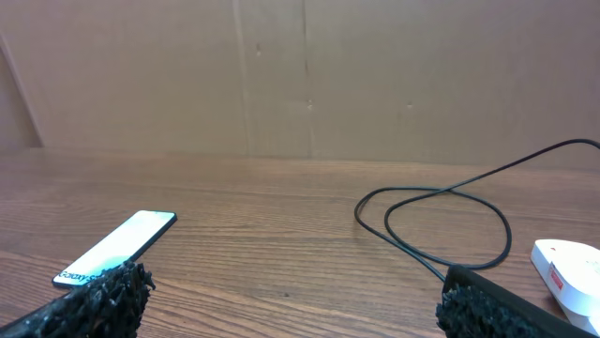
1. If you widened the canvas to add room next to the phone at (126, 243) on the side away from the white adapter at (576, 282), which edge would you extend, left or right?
Left.
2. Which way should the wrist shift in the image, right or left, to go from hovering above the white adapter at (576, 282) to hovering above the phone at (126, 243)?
Left.
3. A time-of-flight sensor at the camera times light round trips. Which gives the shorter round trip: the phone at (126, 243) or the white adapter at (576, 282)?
The white adapter.
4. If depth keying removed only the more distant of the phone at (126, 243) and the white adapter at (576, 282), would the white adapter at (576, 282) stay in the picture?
Yes.
